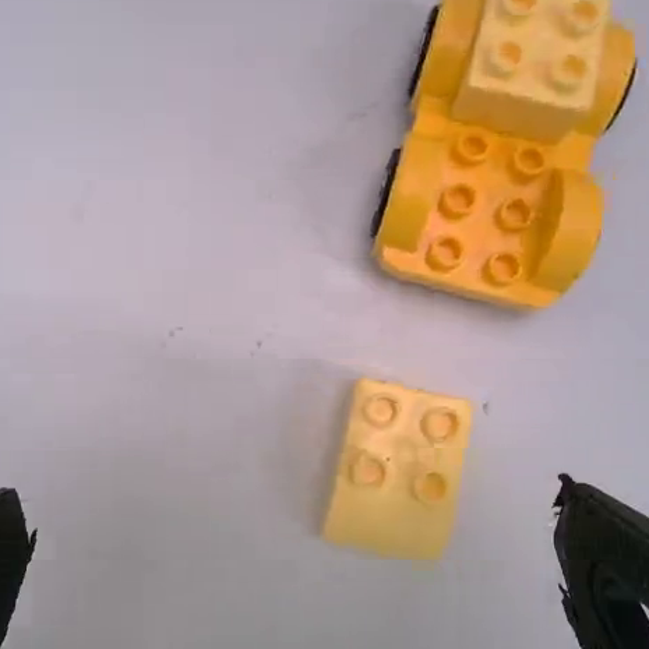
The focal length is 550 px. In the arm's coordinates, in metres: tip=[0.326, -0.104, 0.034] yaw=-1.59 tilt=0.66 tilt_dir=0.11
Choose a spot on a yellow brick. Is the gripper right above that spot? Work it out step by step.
Yellow brick: pixel (401, 468)
Spot straight below the gripper: (315, 480)
Offset right in the picture ≈ 0.024 m
Offset up in the picture ≈ 0.005 m
Picture right, in the arm's axes = (cos(yaw), sin(yaw)) = (cos(-1.59), sin(-1.59)) = (-0.019, -1.000)
Picture up, in the arm's axes = (-sin(yaw), cos(yaw)) = (1.000, -0.019)
Move = offset right * picture right + offset up * picture up = 0.024 * (-0.019, -1.000) + 0.005 * (1.000, -0.019) = (0.005, -0.024) m
Goal = tip + move = (0.326, -0.104) + (0.005, -0.024) = (0.331, -0.128) m
Length of the move = sqrt(0.005^2 + (-0.024)^2) = 0.025 m
Lined up (within 0.02 m)? 0.025 >= 0.02, so no
